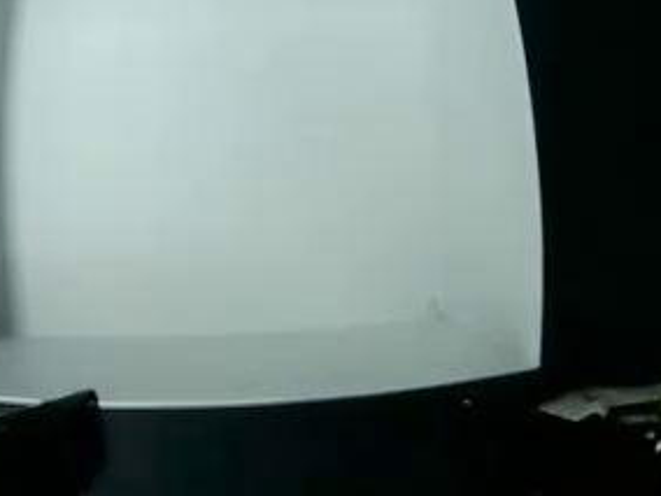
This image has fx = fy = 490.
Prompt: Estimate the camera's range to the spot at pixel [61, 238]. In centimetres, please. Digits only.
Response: 32.3

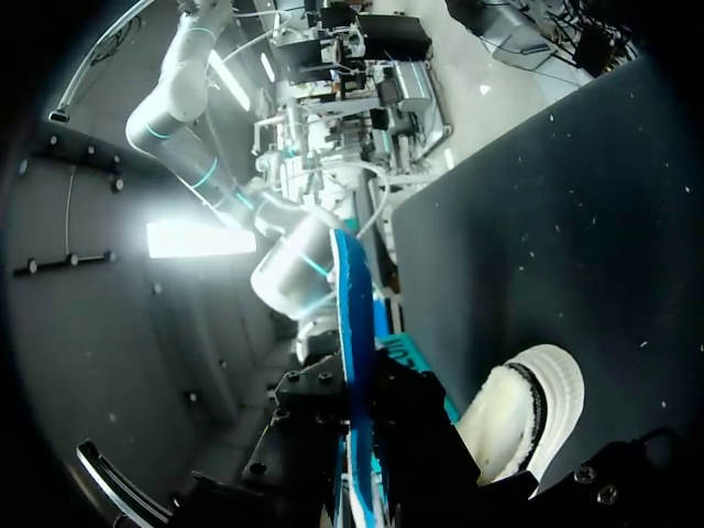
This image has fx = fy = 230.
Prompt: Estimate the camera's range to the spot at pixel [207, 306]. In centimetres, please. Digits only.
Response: 331.7

